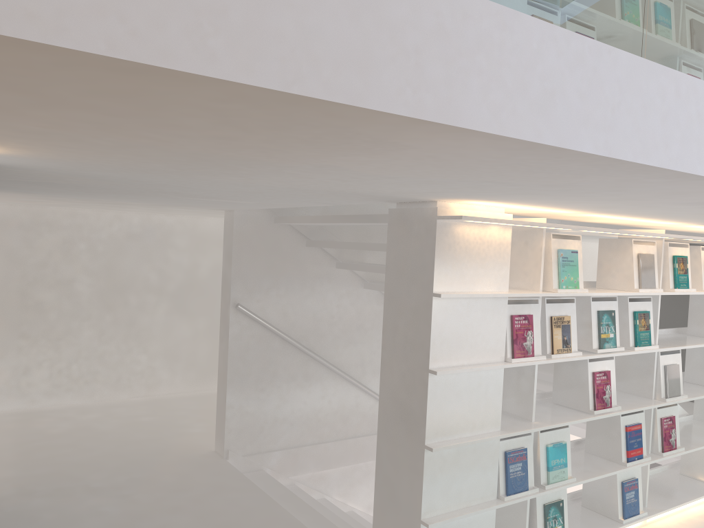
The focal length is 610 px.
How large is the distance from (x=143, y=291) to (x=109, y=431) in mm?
1506

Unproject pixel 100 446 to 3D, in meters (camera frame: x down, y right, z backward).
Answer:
(1.38, -1.90, -4.61)

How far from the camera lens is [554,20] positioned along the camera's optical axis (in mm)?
1298

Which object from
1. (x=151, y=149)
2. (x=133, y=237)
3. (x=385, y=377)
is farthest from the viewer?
(x=133, y=237)

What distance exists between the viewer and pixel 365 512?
206 inches

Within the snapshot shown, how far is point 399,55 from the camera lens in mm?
939

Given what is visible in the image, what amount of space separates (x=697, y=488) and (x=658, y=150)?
3.58m

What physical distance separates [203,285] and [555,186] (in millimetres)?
5009

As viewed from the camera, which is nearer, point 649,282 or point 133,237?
point 649,282

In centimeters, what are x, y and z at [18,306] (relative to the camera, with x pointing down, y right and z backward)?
(37, -295, -541)

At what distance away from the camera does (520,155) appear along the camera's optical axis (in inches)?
50.7

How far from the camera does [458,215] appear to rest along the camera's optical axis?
8.74 ft

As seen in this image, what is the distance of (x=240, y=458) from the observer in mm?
4513

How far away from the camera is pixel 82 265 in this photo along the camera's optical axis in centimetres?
568

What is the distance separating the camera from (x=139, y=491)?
12.6 ft

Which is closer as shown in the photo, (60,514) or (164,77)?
(164,77)

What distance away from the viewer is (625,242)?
348 centimetres

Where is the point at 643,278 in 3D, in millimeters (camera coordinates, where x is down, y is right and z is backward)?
(84, 1655, -3457)

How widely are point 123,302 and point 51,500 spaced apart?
2.51 meters

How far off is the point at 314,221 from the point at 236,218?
70 centimetres

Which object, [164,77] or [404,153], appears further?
[404,153]

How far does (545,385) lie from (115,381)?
4.01m

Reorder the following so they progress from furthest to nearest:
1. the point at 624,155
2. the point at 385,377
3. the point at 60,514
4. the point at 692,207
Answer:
the point at 60,514
the point at 385,377
the point at 692,207
the point at 624,155
